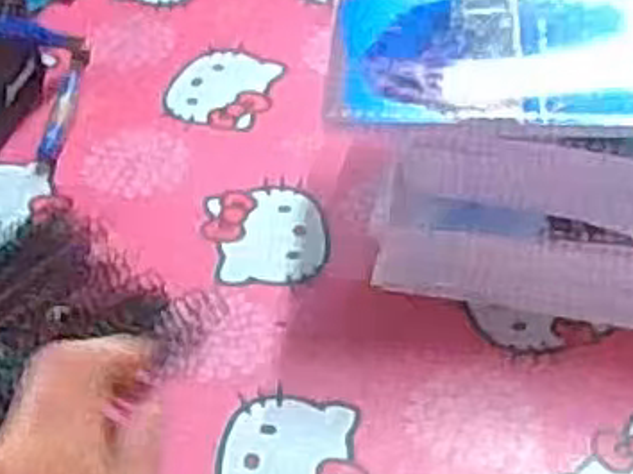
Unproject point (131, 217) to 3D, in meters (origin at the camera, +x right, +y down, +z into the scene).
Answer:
(-0.113, -0.012, 0.690)

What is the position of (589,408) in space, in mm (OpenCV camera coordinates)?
(140, 88, 582)

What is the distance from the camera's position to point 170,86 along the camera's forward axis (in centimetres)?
77.9

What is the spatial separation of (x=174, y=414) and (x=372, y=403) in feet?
0.34

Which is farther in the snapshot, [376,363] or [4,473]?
[376,363]

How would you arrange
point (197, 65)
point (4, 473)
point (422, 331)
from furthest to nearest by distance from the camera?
point (197, 65) → point (422, 331) → point (4, 473)

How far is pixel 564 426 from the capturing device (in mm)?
576

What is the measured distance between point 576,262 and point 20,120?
0.38 metres

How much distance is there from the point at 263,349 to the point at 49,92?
0.27 m

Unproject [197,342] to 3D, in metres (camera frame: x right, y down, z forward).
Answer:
(-0.065, 0.058, 0.618)

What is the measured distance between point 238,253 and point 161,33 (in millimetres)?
234

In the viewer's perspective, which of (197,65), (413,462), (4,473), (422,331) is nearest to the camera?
(4,473)

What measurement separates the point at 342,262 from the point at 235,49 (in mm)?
218

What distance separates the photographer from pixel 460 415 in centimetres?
58.3

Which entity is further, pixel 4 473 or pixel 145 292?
pixel 145 292

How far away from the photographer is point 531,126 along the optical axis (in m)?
0.55

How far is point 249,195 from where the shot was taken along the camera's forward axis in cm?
70.4

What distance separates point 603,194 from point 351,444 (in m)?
0.18

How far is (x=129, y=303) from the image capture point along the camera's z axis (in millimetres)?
635

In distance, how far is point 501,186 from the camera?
585mm

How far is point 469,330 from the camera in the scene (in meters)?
0.62

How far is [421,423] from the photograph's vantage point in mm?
581

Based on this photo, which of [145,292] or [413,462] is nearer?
[413,462]
